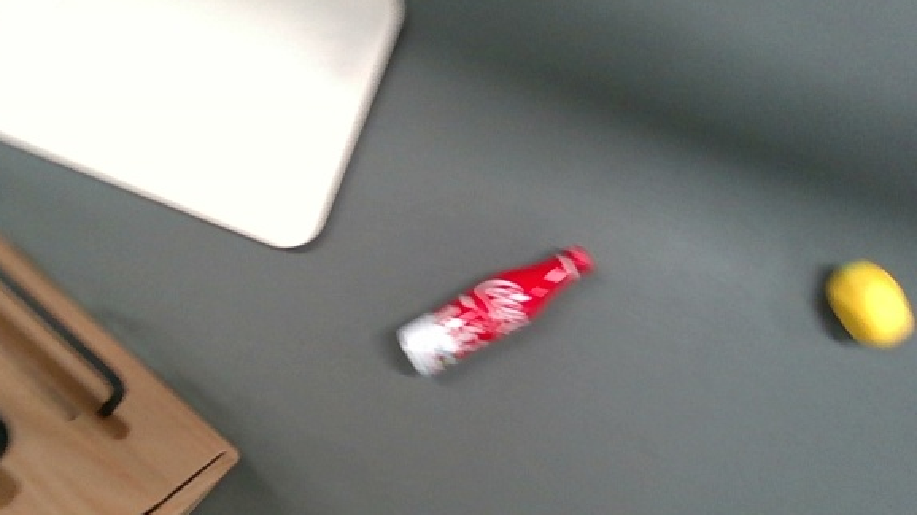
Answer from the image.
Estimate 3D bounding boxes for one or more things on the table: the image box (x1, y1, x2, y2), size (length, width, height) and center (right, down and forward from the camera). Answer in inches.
1. red coca-cola bottle: [397, 246, 594, 377]; [7.6, 2.1, 1.7]; [1.4, 1.8, 23.2] in

